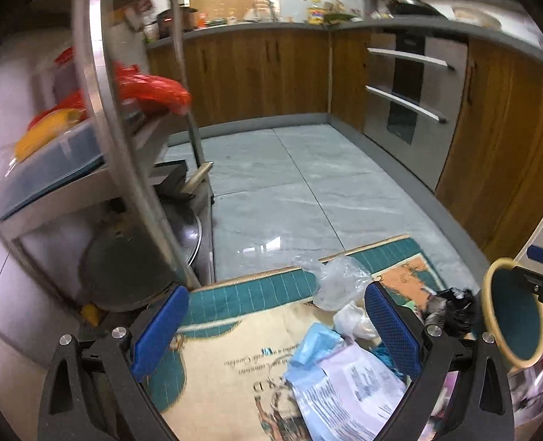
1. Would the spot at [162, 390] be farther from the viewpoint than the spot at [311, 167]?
No.
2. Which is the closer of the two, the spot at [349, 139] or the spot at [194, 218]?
The spot at [194, 218].
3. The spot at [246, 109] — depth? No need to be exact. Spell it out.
One hundred thirty-nine centimetres.
